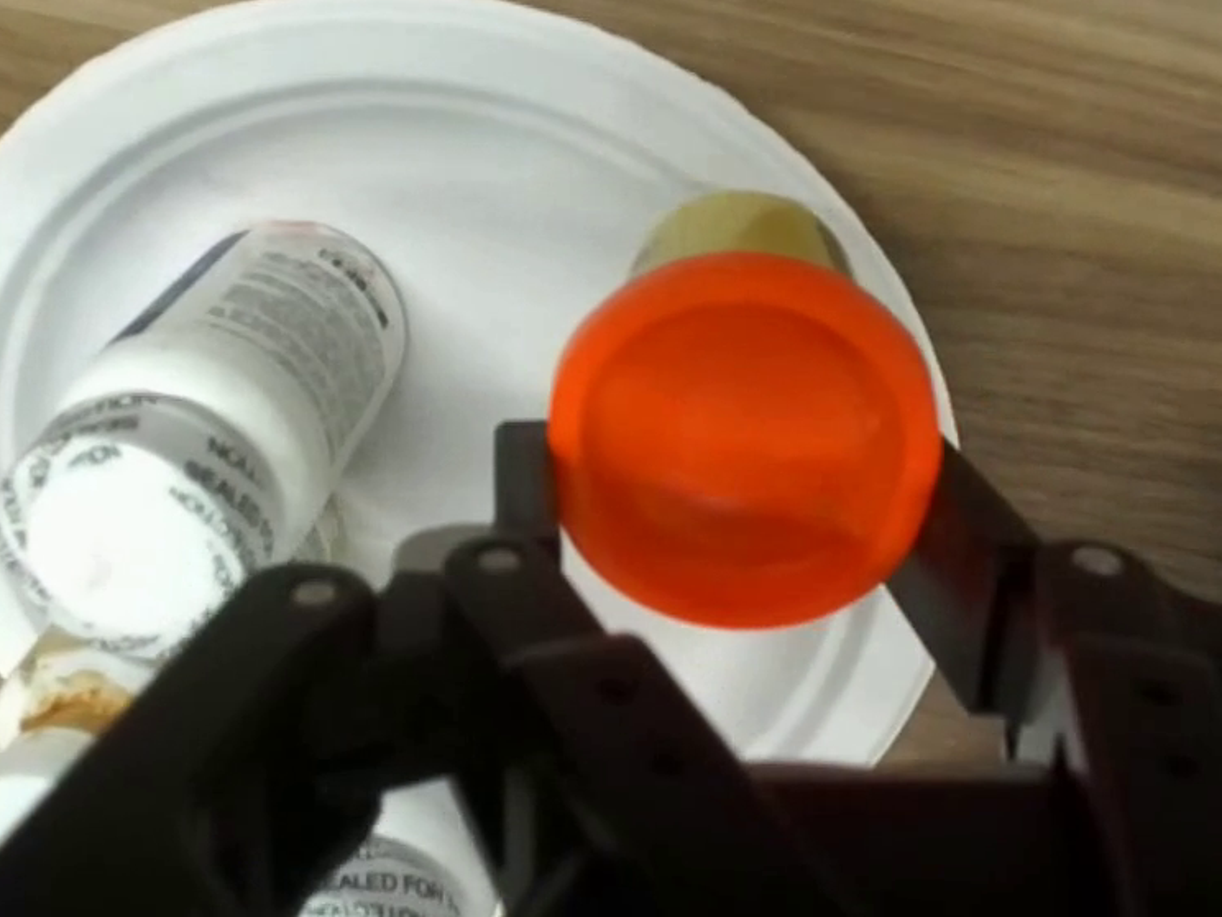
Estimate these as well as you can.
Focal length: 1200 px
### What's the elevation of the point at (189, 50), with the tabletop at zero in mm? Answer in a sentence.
Its height is 23 mm.

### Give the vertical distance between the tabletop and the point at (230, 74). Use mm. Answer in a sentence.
It's 21 mm up.

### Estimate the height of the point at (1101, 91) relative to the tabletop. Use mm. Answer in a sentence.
Its height is 0 mm.

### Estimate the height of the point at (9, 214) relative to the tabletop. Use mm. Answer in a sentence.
It's 21 mm up.

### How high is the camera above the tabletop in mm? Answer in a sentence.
The camera is at 226 mm.

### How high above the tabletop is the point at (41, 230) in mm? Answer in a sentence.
It's 19 mm up.

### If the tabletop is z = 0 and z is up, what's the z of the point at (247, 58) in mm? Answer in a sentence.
Its height is 22 mm.

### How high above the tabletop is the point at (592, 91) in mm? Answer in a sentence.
Its height is 21 mm.

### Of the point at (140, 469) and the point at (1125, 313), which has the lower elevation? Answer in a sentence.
The point at (1125, 313) is lower.

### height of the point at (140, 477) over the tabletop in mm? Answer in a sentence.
It's 87 mm up.

